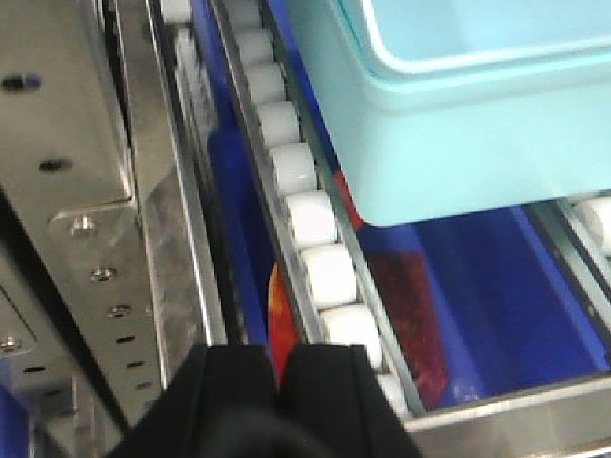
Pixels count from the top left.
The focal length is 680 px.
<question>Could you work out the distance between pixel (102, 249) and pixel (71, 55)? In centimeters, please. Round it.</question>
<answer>13</answer>
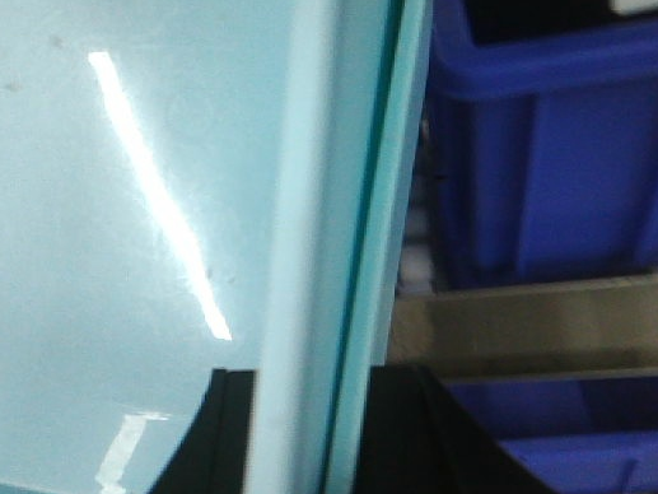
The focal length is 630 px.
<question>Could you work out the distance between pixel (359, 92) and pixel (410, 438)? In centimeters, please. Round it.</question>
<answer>5</answer>
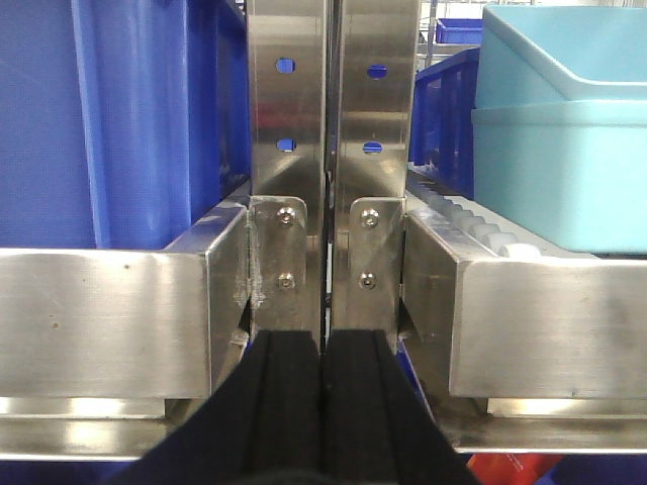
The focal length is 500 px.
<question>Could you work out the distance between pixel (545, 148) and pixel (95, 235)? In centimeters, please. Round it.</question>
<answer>31</answer>
